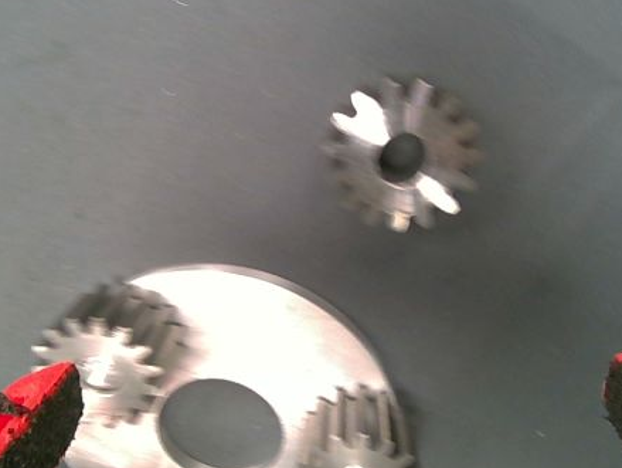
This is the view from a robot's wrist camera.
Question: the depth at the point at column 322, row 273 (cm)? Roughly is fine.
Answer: 19 cm, roughly.

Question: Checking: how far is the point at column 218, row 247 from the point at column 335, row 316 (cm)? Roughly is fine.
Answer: Around 5 cm.

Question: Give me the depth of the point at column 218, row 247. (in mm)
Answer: It's about 187 mm away.

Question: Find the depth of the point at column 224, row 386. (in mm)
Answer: 204 mm, roughly.

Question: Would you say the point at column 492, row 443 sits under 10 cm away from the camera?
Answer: no

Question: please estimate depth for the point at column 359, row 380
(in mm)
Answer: Estimated at 193 mm.

